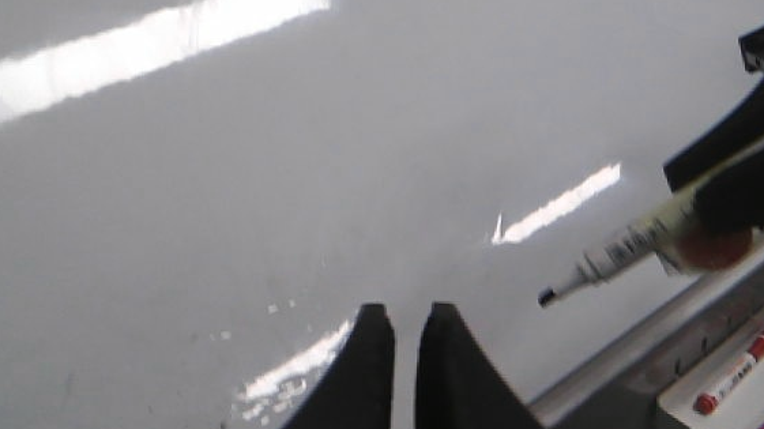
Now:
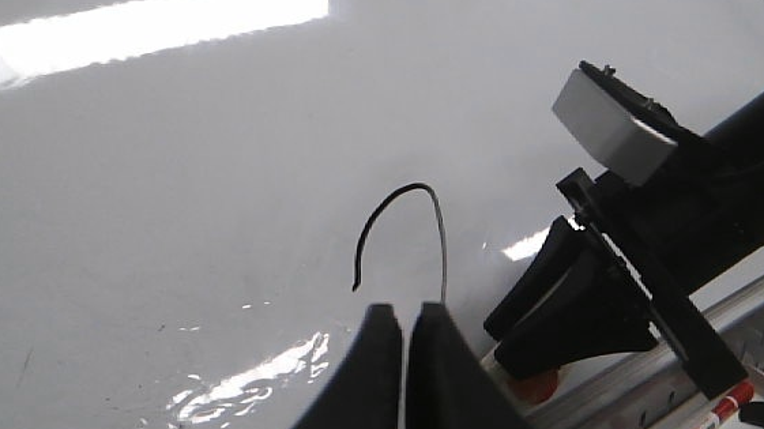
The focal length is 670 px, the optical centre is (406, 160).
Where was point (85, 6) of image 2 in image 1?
[81, 37]
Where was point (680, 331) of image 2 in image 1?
moved
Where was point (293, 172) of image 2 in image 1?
[301, 172]
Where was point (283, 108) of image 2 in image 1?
[285, 110]
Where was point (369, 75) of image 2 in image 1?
[365, 67]
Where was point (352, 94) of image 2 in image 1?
[350, 88]
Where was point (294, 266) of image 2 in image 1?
[313, 262]
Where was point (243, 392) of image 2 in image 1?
[278, 388]
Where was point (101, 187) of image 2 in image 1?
[119, 210]
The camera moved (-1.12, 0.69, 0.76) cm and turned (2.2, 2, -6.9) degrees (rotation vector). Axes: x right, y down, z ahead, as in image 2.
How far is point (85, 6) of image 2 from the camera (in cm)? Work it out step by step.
Same point in image 1: (81, 37)
Lens distortion: small
Corrected for the turn = (81, 37) rotated by (-2.2, -2, 6.9) degrees = (70, 22)
Shift in y = 22 - 6 = 16 px
Pixels from centre = 22 - 160 = -138 px
Depth = (focal length * move down - pixels from centre * move ahead) / shift = (670 * 0.69 - (-138) * 0.76) / 16 = (462.3 - (-104.88)) / 16 = 567.18 / 16 = 35.4 cm
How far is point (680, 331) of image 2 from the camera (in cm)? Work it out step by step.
Same point in image 1: it moved, so can't triangulate
Depth by eye ~ 28.5 cm
